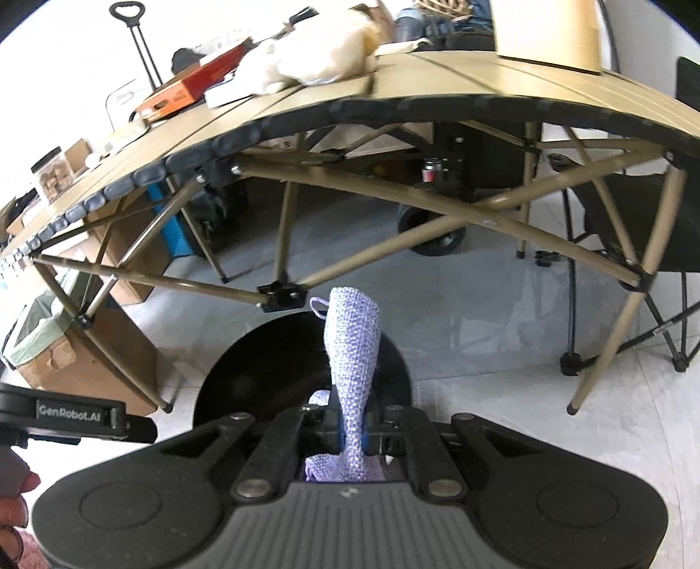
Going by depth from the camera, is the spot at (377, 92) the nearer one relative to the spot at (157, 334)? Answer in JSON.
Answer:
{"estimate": true}
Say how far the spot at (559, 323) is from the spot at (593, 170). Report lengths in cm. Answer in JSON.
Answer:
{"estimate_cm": 48.7}
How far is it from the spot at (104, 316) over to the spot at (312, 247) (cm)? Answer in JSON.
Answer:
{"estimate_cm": 60.7}
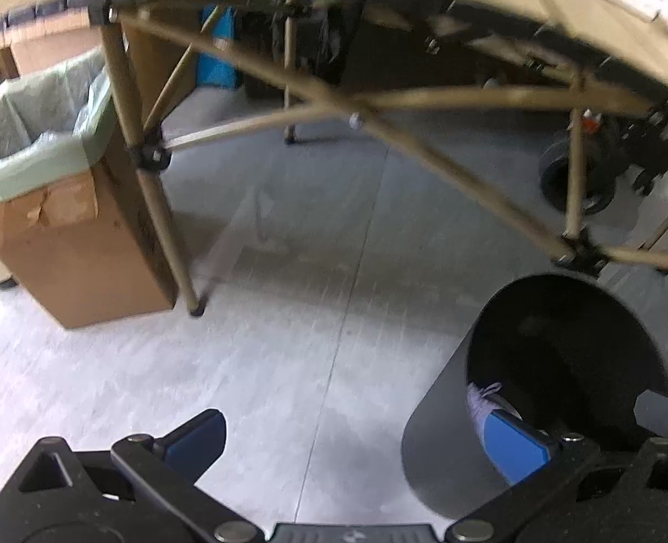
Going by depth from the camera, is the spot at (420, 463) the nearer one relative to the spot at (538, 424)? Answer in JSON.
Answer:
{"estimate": true}
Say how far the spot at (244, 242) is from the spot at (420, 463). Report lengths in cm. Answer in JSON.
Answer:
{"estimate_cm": 45.2}
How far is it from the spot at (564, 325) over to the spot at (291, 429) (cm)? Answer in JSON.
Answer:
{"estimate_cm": 36.1}
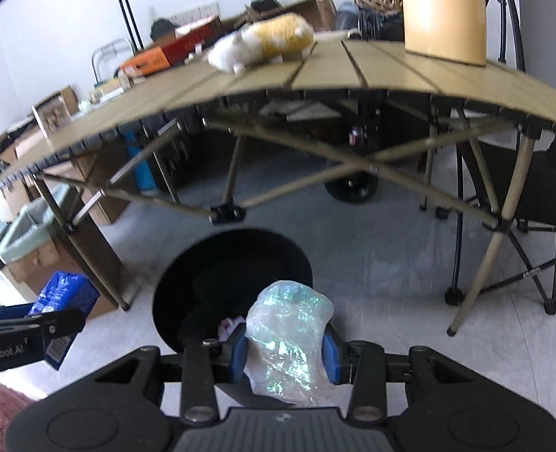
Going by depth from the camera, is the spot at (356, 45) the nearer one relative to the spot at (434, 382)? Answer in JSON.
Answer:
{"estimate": false}
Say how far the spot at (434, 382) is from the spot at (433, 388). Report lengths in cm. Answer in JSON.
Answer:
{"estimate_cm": 0.4}
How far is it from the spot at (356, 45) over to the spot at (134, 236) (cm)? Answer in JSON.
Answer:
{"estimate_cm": 92.4}
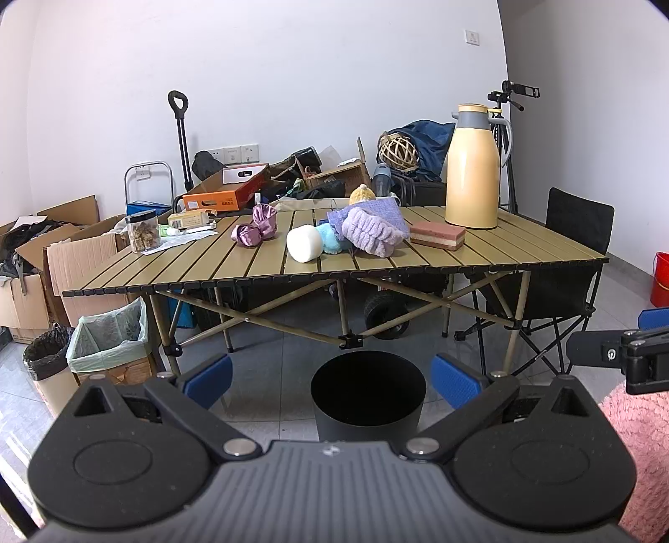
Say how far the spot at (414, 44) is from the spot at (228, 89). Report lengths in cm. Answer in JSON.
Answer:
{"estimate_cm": 98.7}
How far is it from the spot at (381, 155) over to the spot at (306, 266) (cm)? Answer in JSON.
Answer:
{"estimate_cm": 106.1}
